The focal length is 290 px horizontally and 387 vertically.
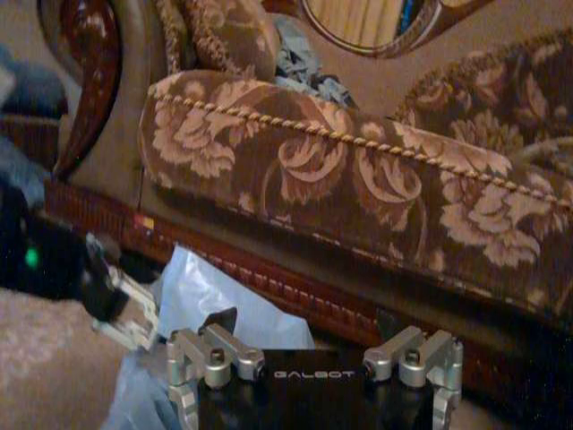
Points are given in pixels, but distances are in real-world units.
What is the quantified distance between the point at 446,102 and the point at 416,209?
2.360 ft

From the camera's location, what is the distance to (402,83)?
1.363m

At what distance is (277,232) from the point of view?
2.318 feet

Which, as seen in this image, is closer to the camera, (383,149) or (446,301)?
(383,149)

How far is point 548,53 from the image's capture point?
42.42 inches

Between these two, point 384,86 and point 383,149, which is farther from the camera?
point 384,86

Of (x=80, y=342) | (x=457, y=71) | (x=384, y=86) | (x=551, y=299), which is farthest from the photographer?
(x=384, y=86)

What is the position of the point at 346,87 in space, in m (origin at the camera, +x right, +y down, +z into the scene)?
(0.274, -0.475, 1.374)

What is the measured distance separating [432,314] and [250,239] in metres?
0.457

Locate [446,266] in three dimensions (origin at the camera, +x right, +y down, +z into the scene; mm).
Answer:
(304, 66, 560)

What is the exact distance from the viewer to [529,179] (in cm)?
55.8

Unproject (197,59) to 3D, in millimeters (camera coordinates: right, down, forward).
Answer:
(-238, -315, 753)

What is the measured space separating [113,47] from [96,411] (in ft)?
1.935

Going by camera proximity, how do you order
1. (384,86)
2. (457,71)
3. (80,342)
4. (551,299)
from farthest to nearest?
1. (384,86)
2. (457,71)
3. (80,342)
4. (551,299)

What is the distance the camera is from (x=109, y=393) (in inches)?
21.36

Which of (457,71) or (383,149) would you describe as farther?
(457,71)

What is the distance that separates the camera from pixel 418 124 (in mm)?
1118

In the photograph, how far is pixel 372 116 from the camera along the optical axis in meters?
0.609

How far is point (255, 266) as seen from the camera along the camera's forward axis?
73.3 centimetres

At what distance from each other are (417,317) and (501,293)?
0.182 metres

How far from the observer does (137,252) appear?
0.792m

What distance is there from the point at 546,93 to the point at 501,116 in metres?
0.172

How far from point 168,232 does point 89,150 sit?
0.256 meters
